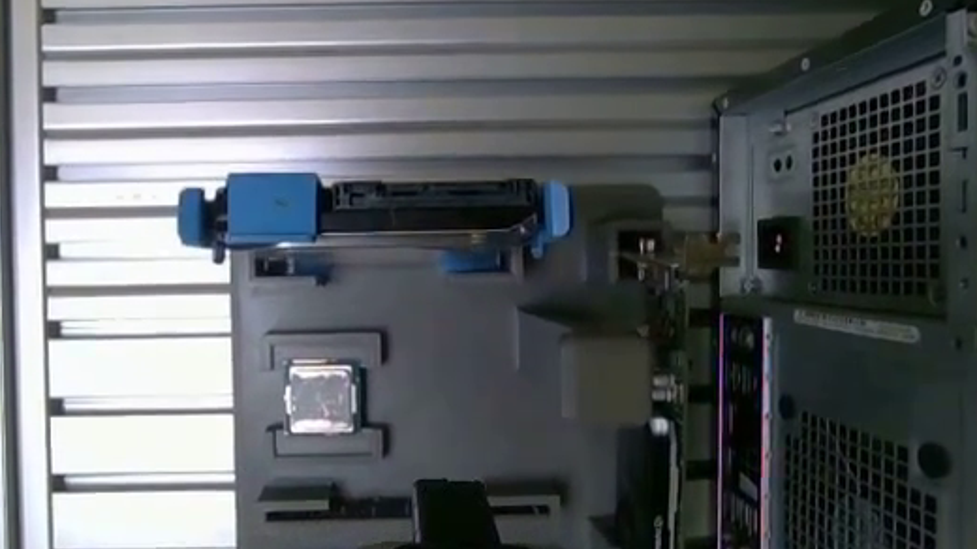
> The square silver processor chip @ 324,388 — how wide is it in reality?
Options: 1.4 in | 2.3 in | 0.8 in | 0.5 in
1.4 in
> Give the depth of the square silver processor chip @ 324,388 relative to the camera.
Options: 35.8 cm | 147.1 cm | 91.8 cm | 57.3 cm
35.8 cm
